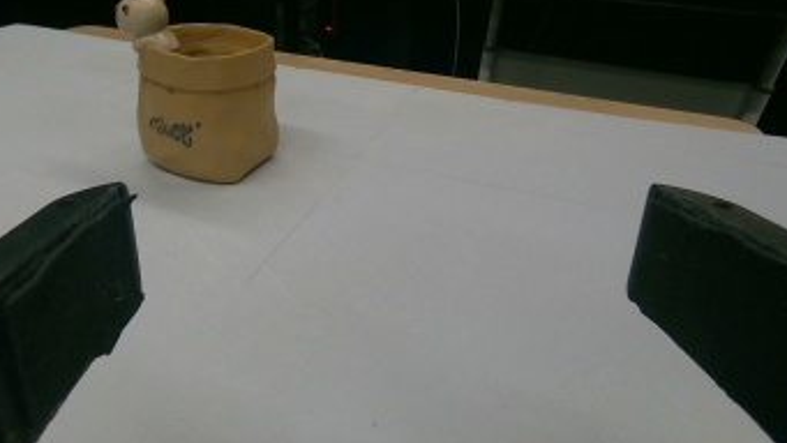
<question>The cup: how wide? Answer in inches. Tell me briefly.</question>
<answer>The cup measures 3.0 in across.</answer>
<question>Give the depth of the cup relative to the camera. Answer in inches. Tell me briefly.</question>
<answer>From the lens, the cup is about 10.6 in away.</answer>
